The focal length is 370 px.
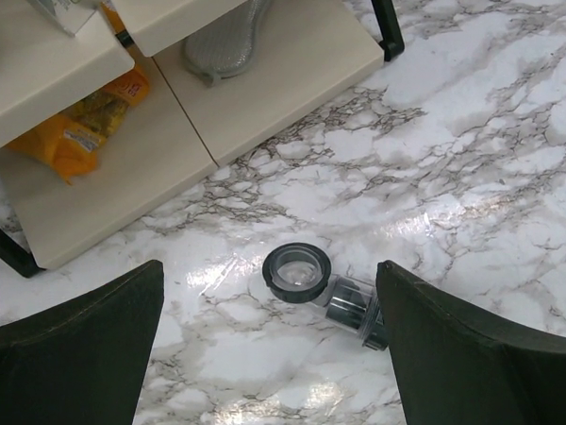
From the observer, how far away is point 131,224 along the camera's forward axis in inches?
17.50

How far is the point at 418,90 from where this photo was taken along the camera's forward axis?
45.2 centimetres

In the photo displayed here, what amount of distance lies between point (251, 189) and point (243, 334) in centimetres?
16.7

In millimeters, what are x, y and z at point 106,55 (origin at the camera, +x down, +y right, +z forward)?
(-95, -107, 225)

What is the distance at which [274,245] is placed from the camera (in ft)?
1.402

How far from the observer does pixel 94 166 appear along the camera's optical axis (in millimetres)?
433

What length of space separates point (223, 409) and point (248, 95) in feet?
1.159

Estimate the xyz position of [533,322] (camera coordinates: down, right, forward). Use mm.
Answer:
(119, 271, 391)

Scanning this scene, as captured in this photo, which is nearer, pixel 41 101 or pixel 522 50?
pixel 41 101

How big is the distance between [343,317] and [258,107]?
0.251m

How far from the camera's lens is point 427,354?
93 millimetres

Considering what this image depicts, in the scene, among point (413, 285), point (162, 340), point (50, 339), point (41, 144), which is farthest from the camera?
point (162, 340)

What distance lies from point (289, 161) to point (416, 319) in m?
0.357

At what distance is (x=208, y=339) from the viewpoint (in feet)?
1.351

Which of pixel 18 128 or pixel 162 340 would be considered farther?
pixel 162 340

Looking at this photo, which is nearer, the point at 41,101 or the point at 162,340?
the point at 41,101

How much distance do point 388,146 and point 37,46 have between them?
35.0 centimetres

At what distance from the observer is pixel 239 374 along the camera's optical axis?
1.320 ft

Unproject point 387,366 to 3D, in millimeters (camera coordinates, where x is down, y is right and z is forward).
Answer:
(167, 113, 393)

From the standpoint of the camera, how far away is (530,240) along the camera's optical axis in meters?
0.407

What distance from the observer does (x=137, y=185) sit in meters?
0.425

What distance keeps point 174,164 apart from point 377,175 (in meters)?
0.237

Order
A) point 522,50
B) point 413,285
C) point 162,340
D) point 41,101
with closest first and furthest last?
point 413,285 → point 41,101 → point 162,340 → point 522,50
